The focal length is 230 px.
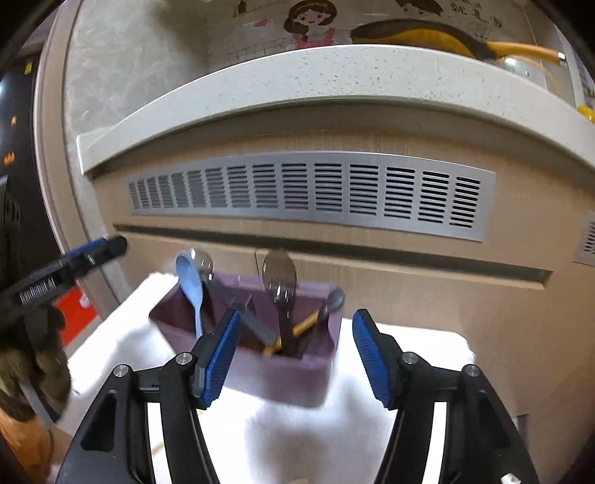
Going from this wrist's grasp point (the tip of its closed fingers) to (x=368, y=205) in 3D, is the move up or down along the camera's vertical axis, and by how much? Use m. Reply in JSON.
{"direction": "up", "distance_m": 0.084}

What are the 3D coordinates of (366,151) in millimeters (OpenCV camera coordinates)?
(67, -96, 198)

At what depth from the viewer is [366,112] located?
0.585 ft

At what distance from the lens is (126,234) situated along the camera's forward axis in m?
0.435

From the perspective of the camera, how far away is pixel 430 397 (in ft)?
0.179

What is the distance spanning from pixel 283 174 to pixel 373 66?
14.8 centimetres

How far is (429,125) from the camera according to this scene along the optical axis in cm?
16.1

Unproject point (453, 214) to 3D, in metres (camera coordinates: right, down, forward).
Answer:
(0.160, -0.038, 0.193)

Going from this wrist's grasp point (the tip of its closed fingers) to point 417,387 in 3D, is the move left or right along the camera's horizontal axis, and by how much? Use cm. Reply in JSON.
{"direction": "right", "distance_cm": 4.0}

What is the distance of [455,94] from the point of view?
4.76 inches

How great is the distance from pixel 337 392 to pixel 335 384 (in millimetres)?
12

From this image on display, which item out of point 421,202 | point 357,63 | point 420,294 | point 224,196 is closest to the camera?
point 357,63

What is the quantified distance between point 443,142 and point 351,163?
96 mm

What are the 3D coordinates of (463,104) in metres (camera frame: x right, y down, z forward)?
(0.140, -0.124, 0.122)

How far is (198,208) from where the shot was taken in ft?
1.003

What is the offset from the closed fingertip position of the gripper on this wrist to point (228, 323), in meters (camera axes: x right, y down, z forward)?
(-0.035, -0.001, -0.024)

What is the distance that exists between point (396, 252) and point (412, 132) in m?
0.134

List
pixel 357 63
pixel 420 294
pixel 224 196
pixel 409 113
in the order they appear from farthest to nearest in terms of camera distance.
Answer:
pixel 224 196, pixel 420 294, pixel 409 113, pixel 357 63

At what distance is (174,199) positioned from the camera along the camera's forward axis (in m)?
0.315

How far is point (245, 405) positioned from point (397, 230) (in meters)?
0.250

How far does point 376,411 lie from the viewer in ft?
0.604

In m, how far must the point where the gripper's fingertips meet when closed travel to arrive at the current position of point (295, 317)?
0.099

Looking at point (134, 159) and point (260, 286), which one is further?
point (134, 159)

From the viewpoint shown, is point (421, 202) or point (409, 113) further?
point (421, 202)

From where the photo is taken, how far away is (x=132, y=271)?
0.503m

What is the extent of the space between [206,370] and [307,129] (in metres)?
0.218
